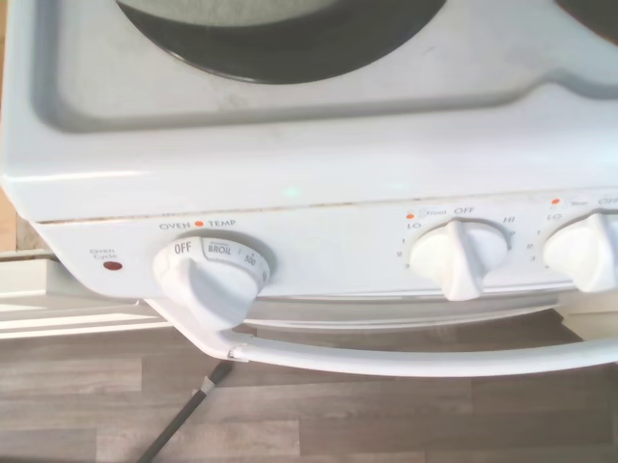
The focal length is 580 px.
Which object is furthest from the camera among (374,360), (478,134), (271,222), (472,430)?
(472,430)

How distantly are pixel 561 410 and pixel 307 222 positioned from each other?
1.05 meters

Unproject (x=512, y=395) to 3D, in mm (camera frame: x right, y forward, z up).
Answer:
(386, 1155, -319)

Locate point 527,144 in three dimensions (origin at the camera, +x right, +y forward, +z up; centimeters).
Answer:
(9.3, 25.7, 4.0)

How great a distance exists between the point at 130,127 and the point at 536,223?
205 millimetres

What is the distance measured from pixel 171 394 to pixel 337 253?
997 millimetres

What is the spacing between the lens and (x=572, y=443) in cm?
114.0

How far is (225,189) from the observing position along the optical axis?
266 mm

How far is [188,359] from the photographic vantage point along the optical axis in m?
1.22

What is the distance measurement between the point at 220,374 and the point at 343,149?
1.00 m

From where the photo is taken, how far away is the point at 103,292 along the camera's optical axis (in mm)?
339

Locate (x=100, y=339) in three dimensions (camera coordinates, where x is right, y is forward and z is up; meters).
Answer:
(-0.458, 1.234, -0.221)

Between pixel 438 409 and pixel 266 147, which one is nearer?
pixel 266 147

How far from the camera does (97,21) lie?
276 millimetres

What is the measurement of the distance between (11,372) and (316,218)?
1177 millimetres

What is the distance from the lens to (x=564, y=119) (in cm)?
25.6

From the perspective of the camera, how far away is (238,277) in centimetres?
30.0

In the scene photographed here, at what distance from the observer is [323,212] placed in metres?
0.28

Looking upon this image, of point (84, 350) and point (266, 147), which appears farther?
point (84, 350)

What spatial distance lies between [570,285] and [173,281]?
0.767 ft

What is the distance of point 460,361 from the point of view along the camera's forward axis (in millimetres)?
387

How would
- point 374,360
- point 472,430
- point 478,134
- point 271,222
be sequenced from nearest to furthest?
point 478,134
point 271,222
point 374,360
point 472,430

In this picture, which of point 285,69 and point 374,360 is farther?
point 374,360
